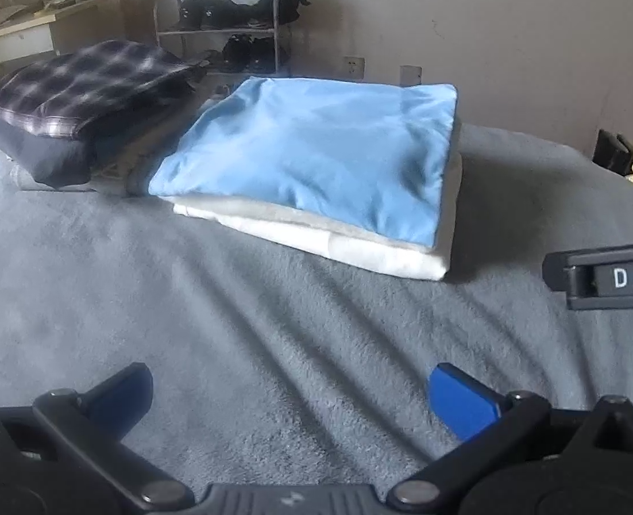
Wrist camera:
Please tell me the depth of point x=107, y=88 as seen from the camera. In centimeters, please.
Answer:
Around 45.4 cm
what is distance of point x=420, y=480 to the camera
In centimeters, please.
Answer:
Around 6.4 cm
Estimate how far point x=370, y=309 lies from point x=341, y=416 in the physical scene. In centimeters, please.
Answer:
Around 10.6 cm
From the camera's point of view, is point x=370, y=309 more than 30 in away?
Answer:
No
